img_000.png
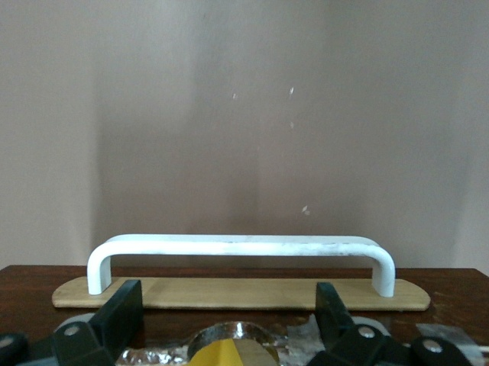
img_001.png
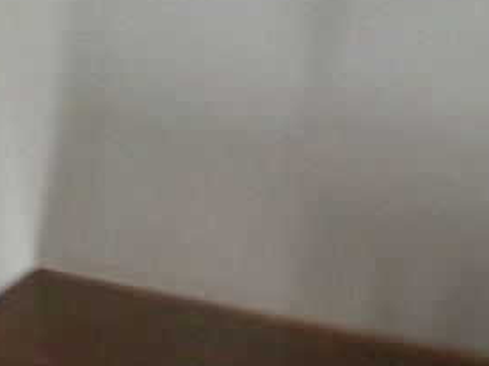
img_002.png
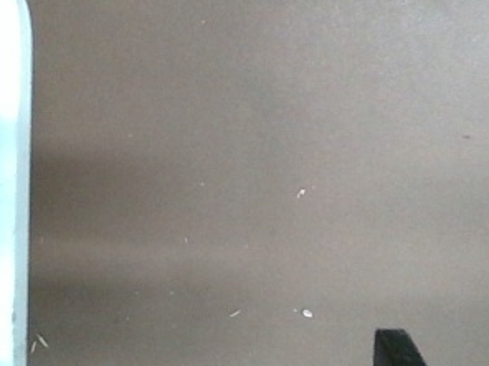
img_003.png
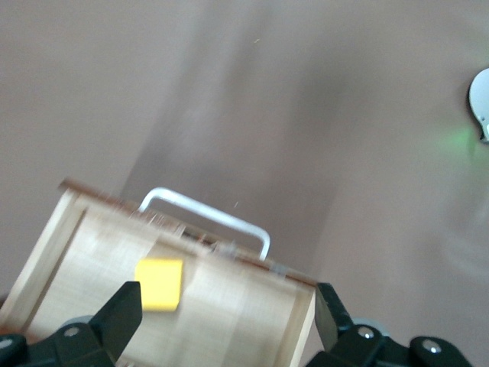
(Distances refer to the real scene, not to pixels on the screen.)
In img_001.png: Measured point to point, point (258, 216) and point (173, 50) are 8.2cm apart.
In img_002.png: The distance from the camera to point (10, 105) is 12.5cm.
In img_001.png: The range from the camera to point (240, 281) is 33.1cm.
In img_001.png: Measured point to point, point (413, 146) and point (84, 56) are 15.0cm apart.
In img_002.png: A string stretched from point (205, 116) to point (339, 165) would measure 6.3cm.
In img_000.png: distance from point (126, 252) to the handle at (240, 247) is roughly 7.1cm
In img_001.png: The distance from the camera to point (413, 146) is 30.0cm.
